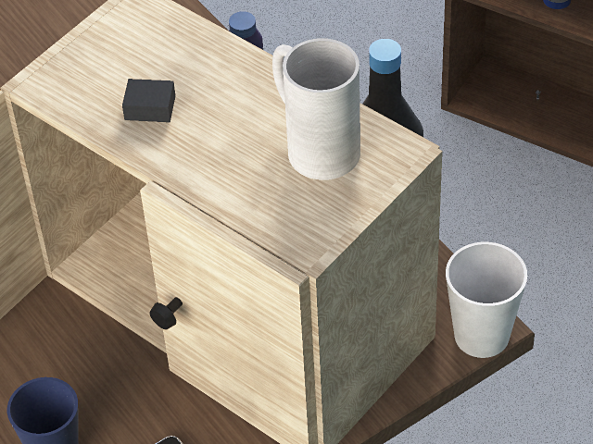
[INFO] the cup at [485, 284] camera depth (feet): 5.8
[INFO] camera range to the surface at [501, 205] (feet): 10.2
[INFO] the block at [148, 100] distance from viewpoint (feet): 5.2
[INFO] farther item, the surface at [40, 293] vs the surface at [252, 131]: surface at [40, 293]
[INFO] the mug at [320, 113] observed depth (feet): 4.9
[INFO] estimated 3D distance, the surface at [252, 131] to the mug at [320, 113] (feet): 0.4
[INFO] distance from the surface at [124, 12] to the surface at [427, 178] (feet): 1.2
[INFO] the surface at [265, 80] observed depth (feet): 5.4
